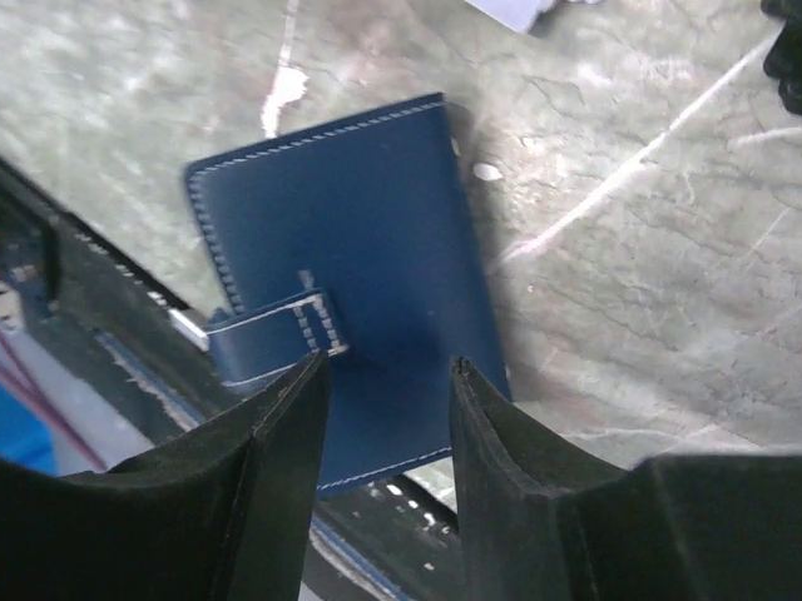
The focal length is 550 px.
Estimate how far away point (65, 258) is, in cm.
33.0
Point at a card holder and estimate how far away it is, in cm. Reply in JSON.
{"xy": [332, 215], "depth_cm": 15.4}
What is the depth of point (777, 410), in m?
0.14
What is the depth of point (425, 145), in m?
0.15
